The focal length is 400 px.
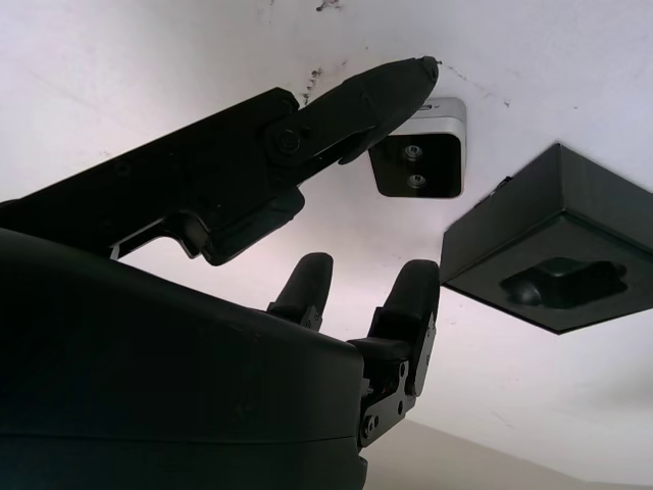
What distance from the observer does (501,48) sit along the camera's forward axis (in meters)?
0.15

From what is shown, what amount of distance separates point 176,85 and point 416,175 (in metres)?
0.13

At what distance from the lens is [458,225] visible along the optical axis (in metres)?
0.23

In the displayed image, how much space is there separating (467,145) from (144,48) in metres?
0.16

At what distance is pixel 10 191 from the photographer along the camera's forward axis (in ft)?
1.13

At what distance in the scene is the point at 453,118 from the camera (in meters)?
0.16

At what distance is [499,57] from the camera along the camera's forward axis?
149 mm

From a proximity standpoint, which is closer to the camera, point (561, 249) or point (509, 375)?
point (561, 249)

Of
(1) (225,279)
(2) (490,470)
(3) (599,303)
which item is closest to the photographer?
(3) (599,303)

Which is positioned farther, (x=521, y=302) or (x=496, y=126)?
(x=521, y=302)

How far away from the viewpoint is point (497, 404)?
52.1 cm

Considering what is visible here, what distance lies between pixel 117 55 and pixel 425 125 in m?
0.15

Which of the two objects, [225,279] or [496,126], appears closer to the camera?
[496,126]

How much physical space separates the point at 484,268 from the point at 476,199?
41 mm

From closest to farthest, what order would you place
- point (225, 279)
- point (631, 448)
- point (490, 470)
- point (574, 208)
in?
1. point (574, 208)
2. point (225, 279)
3. point (631, 448)
4. point (490, 470)

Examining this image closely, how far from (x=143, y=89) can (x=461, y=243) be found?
18.9 centimetres

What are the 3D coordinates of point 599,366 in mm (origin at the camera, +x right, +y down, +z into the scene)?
(233, 107, 351)

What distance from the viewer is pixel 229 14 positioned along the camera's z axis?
6.44 inches

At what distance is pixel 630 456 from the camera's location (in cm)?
55.8

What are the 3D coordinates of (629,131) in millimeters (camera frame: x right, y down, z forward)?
(118, -46, 160)

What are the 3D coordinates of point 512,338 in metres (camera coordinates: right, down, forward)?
(0.155, 0.080, 0.348)

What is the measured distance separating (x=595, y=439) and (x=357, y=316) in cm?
40.3

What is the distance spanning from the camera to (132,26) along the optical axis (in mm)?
180
